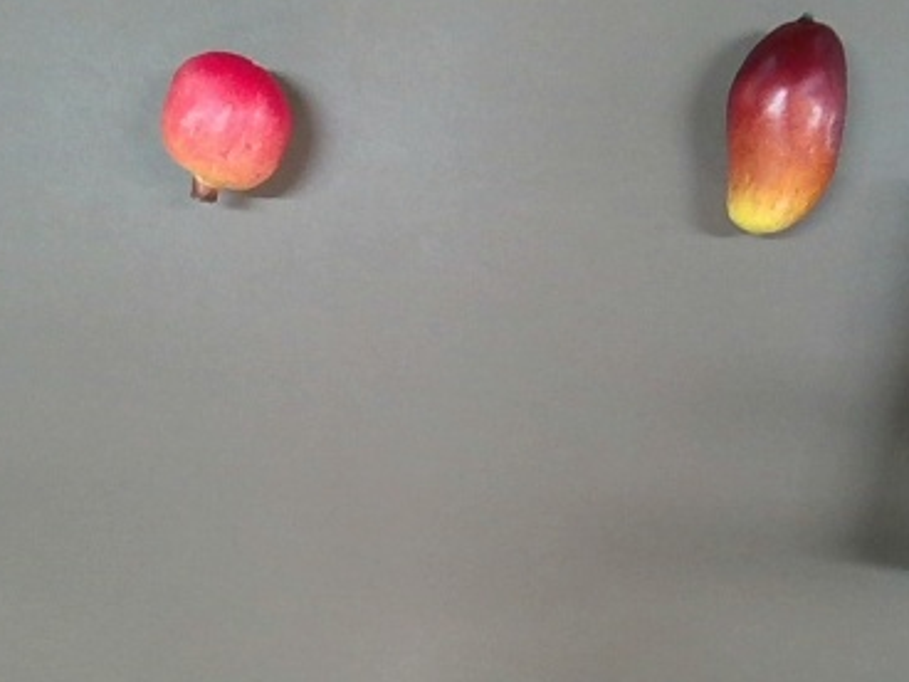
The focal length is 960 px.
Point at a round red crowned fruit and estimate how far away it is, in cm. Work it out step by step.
Pixel: (223, 117)
Edges: (206, 52), (245, 188)
Span in the image = √((245 − 206)² + (188 − 52)²) = 141 px
Physical span ≈ 7.9 cm
Distance = focal length × physical span / span in the image = 960 × 7.9 / 141 = 53.8 cm
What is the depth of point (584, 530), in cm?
64.8
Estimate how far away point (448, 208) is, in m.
0.615
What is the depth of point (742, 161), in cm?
55.8
